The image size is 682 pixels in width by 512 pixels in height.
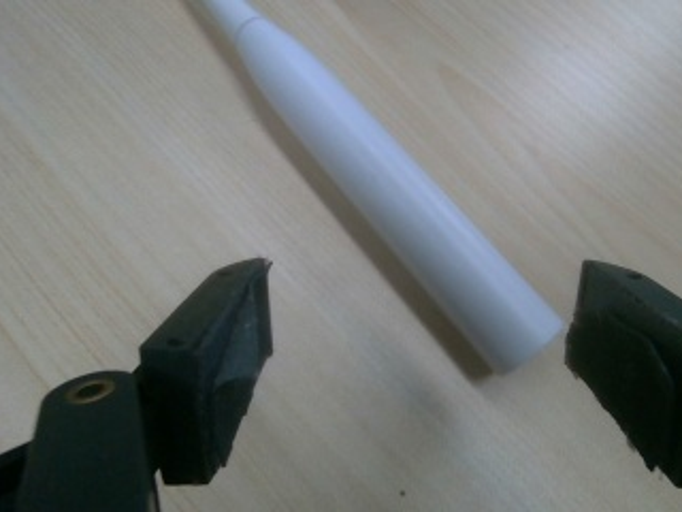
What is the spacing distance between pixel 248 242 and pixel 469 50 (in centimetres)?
13.8

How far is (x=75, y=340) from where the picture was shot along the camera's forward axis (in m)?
0.141

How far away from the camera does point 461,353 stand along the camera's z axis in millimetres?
153

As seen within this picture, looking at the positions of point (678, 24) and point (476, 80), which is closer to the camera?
point (476, 80)

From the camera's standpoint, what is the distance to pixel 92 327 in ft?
0.470

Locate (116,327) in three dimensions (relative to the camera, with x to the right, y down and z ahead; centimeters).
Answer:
(-6.7, 2.1, 14.4)

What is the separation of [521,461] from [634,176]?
0.440 feet

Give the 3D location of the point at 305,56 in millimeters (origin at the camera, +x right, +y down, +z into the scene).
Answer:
(-12, -73, 170)

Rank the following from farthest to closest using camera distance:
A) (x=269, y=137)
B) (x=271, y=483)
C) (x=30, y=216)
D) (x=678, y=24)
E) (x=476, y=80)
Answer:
1. (x=678, y=24)
2. (x=476, y=80)
3. (x=269, y=137)
4. (x=30, y=216)
5. (x=271, y=483)

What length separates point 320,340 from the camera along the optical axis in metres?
0.149

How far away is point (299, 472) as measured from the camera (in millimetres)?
134

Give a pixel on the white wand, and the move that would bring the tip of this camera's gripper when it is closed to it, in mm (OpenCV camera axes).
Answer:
(397, 197), offset (0, -25, 36)

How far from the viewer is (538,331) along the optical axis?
132 mm

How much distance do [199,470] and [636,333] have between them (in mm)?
73

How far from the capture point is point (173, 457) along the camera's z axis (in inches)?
2.77

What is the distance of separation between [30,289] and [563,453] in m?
0.173

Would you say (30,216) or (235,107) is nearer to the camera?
(30,216)

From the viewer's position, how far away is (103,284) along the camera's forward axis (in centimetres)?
14.8
